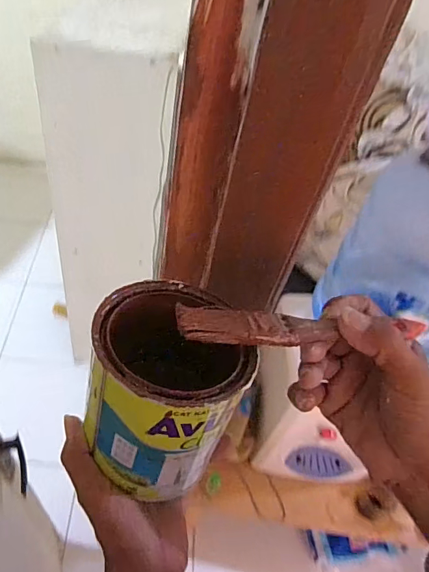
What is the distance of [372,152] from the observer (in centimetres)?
143.6

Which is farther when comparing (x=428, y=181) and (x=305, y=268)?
(x=305, y=268)

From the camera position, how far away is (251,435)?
46.82 inches

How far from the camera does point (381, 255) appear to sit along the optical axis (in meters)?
0.813

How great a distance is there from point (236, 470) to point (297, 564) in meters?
0.428

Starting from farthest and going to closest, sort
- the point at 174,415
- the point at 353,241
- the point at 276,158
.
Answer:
the point at 353,241 → the point at 276,158 → the point at 174,415

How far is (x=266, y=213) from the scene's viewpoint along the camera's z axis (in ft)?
1.181

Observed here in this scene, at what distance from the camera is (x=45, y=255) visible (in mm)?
2129

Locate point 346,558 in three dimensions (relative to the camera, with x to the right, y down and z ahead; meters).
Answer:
(0.408, 0.872, 1.431)

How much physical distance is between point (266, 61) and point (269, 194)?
0.315 feet

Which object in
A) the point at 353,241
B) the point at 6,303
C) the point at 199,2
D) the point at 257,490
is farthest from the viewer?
the point at 6,303

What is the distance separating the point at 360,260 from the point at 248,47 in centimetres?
60.2

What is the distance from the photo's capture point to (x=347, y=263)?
0.854 m

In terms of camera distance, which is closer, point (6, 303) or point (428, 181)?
point (428, 181)

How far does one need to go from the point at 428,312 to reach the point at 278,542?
0.962 metres

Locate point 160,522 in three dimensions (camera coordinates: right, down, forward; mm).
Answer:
(-40, 174, 309)

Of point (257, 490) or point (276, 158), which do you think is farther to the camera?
point (257, 490)

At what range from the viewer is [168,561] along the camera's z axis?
0.297 meters

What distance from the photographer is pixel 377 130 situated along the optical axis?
1.407m

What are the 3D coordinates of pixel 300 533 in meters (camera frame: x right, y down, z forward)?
(0.263, 0.788, 1.399)

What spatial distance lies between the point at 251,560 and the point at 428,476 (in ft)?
4.219

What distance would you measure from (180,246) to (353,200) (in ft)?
2.747

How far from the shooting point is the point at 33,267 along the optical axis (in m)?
2.049
